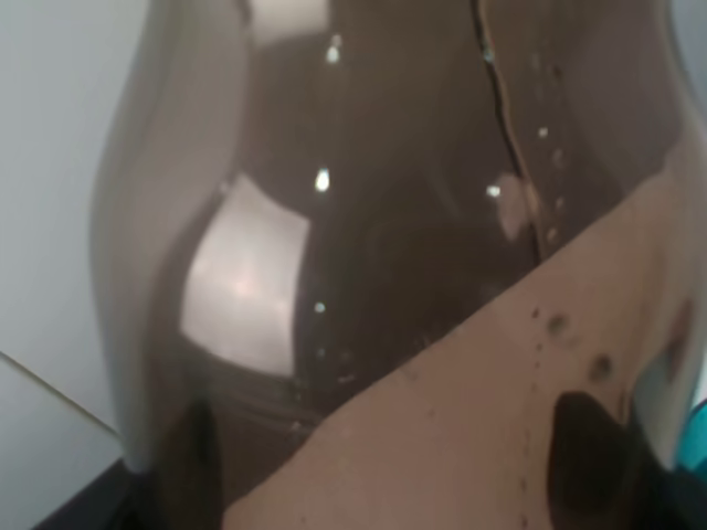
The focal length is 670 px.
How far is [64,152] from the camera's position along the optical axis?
38.7 cm

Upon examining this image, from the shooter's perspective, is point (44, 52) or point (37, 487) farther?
point (37, 487)

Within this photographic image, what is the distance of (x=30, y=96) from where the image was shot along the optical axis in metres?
0.36

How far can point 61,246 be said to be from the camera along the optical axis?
42.0cm

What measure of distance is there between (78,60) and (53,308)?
6.64 inches

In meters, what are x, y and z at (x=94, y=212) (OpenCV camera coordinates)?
(-0.158, -0.030, 0.413)

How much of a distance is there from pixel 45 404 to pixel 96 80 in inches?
9.82

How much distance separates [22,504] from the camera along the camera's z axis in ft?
1.76

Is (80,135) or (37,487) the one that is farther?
(37,487)

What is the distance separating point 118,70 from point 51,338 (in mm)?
194

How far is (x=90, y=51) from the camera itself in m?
0.36

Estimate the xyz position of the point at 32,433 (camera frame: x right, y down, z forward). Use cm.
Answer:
(-23.6, 12.6, 50.1)

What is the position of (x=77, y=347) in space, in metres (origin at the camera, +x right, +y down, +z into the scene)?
(-0.191, 0.059, 0.472)

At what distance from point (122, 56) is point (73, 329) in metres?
0.19

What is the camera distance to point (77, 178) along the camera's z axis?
1.308ft

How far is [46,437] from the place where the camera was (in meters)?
0.51

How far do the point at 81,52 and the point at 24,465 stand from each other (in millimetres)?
326

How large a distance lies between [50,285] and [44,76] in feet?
0.45

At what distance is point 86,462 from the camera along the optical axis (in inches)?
21.40

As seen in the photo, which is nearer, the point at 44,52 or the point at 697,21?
the point at 44,52

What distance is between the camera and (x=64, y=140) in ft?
1.26
